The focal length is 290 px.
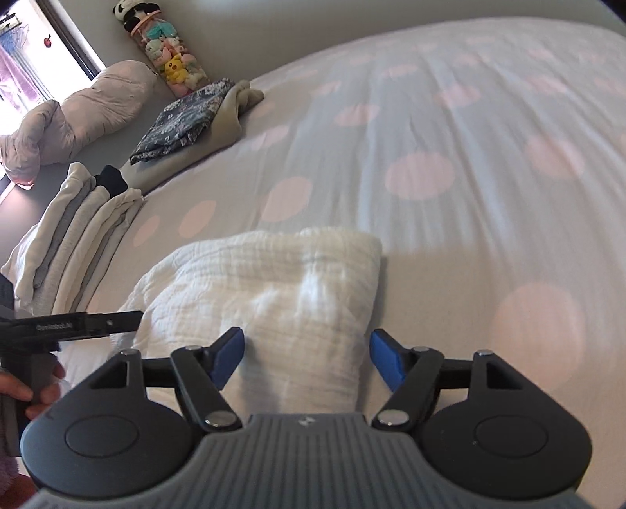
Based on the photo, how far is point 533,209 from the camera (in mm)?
178

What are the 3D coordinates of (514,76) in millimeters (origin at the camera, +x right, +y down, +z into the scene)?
(319, -287, 294)

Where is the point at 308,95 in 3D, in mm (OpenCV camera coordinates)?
(3, -341, 527)

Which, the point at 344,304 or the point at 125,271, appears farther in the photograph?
the point at 125,271

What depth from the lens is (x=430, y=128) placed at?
29.3 centimetres

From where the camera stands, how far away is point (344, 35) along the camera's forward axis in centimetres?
134.3

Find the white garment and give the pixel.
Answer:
(270,290)

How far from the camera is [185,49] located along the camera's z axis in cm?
147.4

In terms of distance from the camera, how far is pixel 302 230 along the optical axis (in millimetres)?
278

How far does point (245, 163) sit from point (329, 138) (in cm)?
14.5

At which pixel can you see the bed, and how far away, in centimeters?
[450,118], 29.1 centimeters

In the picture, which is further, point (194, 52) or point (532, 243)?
point (194, 52)

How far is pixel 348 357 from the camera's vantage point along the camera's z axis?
128 mm

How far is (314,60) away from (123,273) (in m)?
0.799

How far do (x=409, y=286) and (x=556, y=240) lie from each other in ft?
0.400

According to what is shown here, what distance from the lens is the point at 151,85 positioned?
1.363 meters

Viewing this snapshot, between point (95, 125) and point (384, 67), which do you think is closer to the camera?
point (384, 67)

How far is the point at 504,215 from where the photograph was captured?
189 mm

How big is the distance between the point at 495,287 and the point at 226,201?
33.7cm
